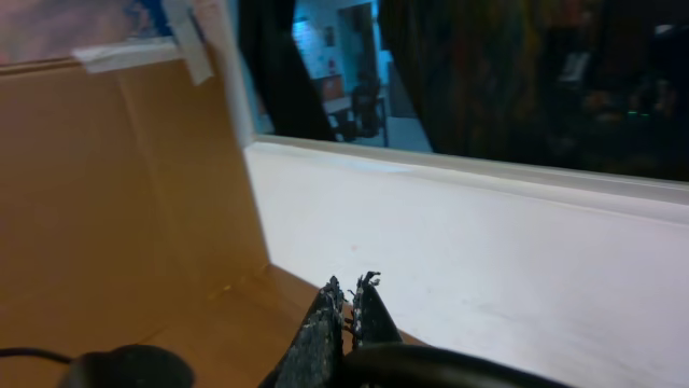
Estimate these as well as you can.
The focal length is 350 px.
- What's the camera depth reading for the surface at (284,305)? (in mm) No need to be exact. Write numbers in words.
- Eight hundred fifty-three millimetres.
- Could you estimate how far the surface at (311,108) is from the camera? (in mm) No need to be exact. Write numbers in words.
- Seven hundred fifty-three millimetres.
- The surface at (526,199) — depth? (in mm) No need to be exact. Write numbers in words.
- Four hundred fifty-eight millimetres.
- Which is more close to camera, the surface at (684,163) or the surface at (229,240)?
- The surface at (684,163).
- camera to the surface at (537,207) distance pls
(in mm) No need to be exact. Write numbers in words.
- Four hundred fifty-two millimetres.
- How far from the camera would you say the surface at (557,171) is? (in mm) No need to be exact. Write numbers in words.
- Four hundred fifty-six millimetres.
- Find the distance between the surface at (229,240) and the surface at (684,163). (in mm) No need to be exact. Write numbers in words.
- Eight hundred eighty-five millimetres.
